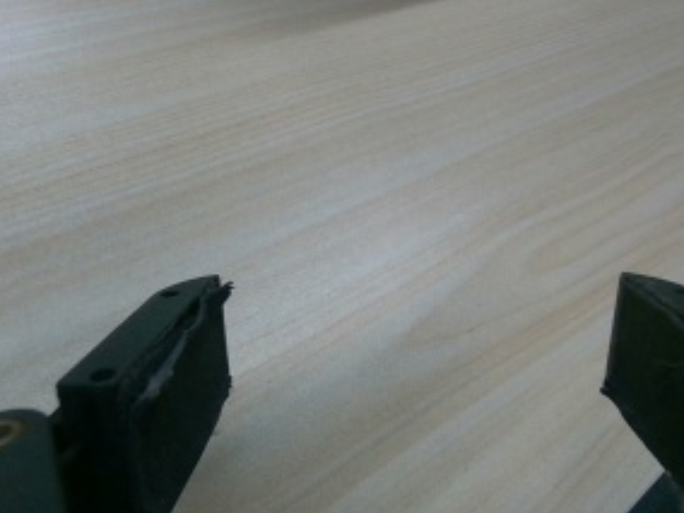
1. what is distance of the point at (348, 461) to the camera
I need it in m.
0.121 m or so.
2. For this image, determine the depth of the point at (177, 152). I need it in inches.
6.0 in or so.
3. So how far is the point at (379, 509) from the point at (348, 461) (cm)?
roughly 1.3 cm
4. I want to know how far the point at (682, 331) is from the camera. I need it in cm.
The camera is 7.2 cm from the point at (682, 331).
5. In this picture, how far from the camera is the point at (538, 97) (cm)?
I'd say 20.5 cm.
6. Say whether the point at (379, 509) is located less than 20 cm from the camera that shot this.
Yes
